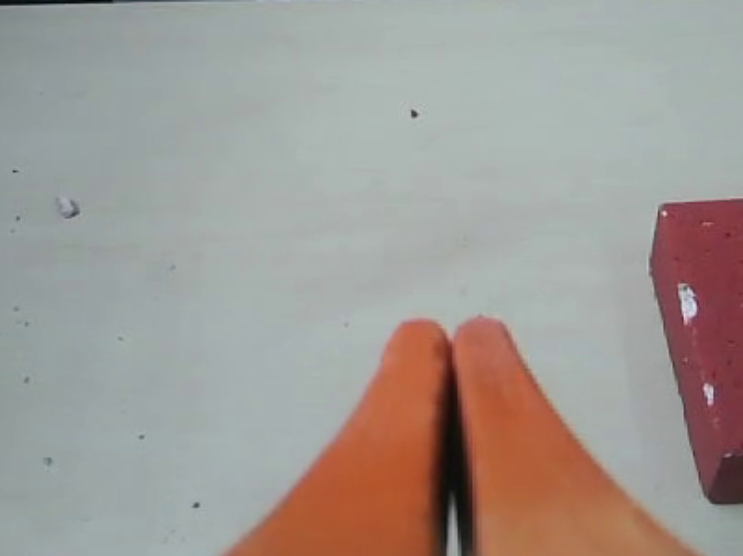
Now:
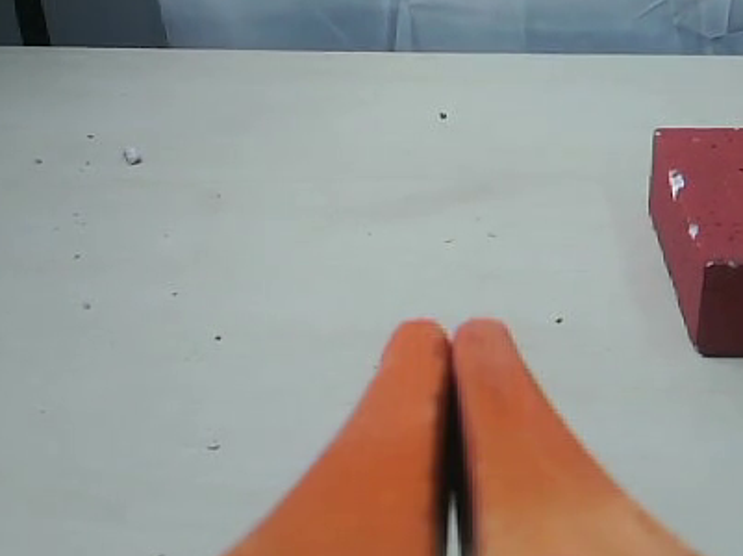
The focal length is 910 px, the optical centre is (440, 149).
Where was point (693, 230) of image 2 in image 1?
[709, 393]
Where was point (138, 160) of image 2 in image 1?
[74, 211]
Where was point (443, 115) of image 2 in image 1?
[415, 114]
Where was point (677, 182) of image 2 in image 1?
[688, 306]
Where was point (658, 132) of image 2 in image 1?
[665, 210]
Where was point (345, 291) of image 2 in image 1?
[329, 420]
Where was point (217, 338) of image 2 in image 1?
[198, 501]
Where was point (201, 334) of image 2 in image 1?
[179, 498]
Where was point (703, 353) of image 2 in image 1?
[714, 501]
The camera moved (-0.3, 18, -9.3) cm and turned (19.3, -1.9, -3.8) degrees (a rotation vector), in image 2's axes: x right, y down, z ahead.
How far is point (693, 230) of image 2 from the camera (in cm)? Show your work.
Same point in image 1: (709, 393)
Lens distortion: small
With the camera's turn undone = (709, 393) rotated by (-19.3, 1.9, 3.8) degrees = (761, 799)
Shift in y = 799 - 230 = 569 px
Pixels from centre = 799 - 149 = 650 px
Depth = (focal length * move down - pixels from centre * move ahead) / shift = (910 * 18 - 650 * (-9.3)) / 569 = (16380 - (-6045)) / 569 = 22425 / 569 = 39.4 cm
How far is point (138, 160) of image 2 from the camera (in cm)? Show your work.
Same point in image 1: (74, 211)
Lens distortion: small
With the camera's turn undone = (74, 211) rotated by (-19.3, 1.9, 3.8) degrees = (67, 509)
Shift in y = 509 - 160 = 349 px
Pixels from centre = 509 - 149 = 360 px
Depth = (focal length * move down - pixels from centre * move ahead) / shift = (910 * 18 - 360 * (-9.3)) / 349 = (16380 - (-3348)) / 349 = 19728 / 349 = 56.5 cm
